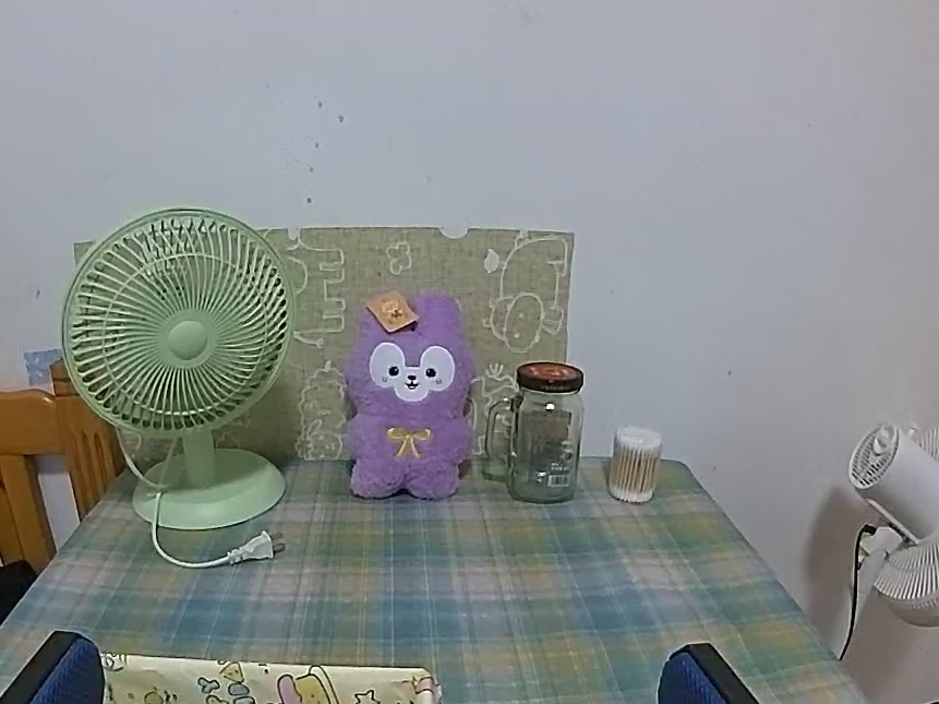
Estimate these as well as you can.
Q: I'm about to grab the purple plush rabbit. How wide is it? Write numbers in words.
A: One hundred twenty-five millimetres.
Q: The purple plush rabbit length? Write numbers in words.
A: One hundred seventy-eight millimetres.
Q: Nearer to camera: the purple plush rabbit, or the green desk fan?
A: The green desk fan.
